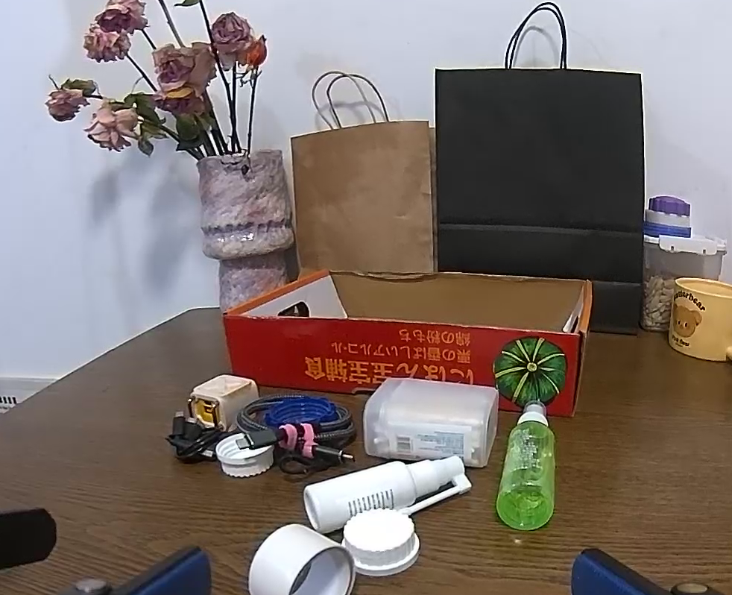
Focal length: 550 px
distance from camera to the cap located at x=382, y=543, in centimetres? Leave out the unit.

25.6

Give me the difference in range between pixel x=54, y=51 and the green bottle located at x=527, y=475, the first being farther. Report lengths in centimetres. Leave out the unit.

64.0

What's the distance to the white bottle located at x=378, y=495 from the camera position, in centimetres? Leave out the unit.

29.3

